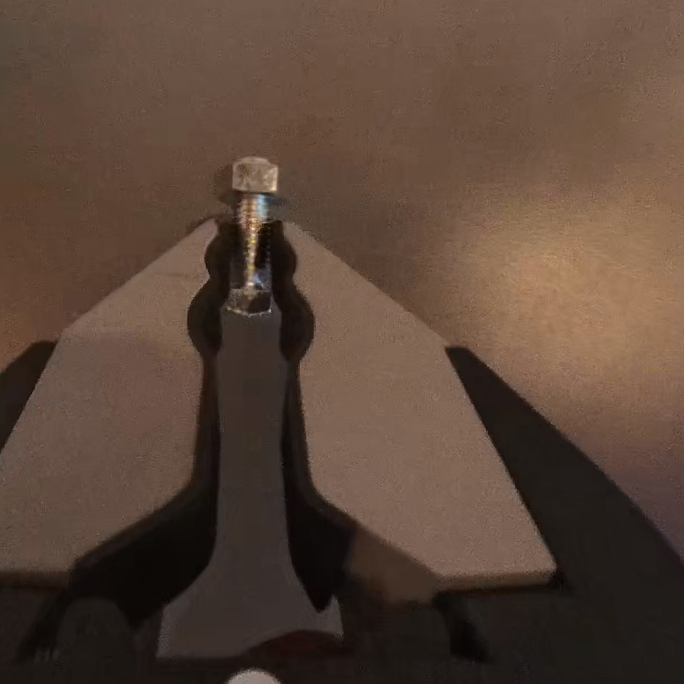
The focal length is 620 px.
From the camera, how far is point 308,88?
18.3 cm

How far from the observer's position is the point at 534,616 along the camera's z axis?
6.7 centimetres

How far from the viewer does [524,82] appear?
0.18 meters

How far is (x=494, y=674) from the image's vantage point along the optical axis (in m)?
0.06

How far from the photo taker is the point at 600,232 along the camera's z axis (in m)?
0.18

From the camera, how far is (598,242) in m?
0.18

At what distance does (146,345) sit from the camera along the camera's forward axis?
9.2cm

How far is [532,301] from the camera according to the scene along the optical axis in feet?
0.60

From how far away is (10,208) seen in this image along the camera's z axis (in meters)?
0.18
